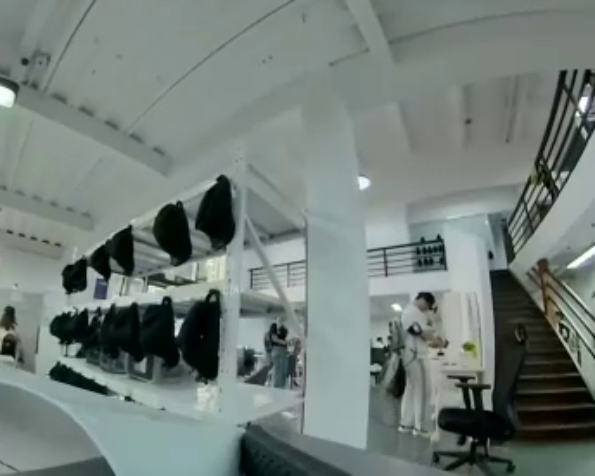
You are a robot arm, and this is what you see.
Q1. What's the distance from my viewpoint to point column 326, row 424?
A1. 88.6 cm

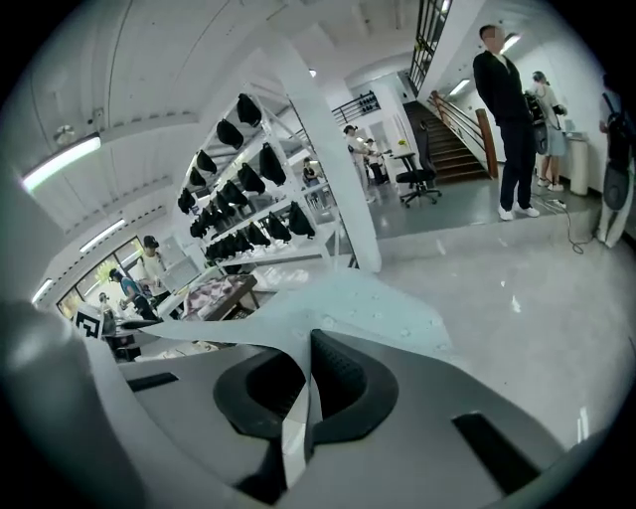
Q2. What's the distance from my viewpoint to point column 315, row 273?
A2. 174.4 cm

